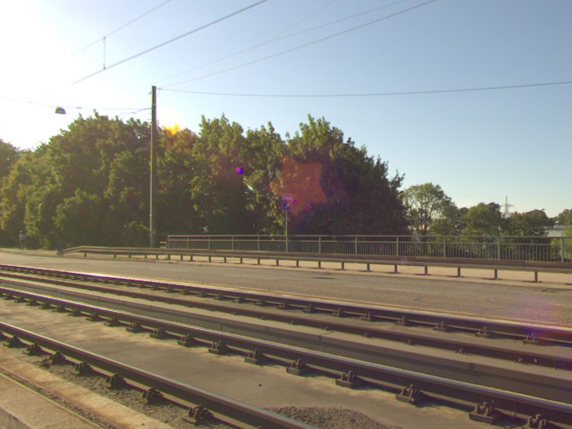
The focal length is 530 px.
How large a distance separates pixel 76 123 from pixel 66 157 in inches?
181

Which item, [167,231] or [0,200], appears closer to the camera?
[167,231]

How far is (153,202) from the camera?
40.3 meters

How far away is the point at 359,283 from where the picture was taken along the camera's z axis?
52.8 feet

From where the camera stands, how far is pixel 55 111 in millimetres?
30949

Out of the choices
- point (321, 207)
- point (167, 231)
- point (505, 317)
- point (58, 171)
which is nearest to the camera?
point (505, 317)

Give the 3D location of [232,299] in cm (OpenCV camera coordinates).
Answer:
(-111, 177, 1147)

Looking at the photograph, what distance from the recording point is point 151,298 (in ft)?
36.0

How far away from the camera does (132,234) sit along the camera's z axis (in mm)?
41984

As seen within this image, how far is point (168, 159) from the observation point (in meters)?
45.6

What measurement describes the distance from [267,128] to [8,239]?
47.9 meters

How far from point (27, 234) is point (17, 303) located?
51.5 meters

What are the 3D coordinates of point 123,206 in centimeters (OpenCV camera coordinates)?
(-1303, -61, 4455)

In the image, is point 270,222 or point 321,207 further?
point 270,222

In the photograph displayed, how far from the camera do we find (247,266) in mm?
25222

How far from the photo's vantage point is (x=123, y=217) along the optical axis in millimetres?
44940

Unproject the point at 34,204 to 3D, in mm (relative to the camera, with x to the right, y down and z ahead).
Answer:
(-23764, -940, 53606)

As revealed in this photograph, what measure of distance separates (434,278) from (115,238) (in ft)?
108

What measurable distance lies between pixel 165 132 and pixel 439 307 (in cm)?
4126

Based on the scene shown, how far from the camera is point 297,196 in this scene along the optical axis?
30497 millimetres

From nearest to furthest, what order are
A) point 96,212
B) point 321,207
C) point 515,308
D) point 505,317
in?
1. point 505,317
2. point 515,308
3. point 321,207
4. point 96,212

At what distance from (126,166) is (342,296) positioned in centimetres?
3623

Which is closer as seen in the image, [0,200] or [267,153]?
[267,153]
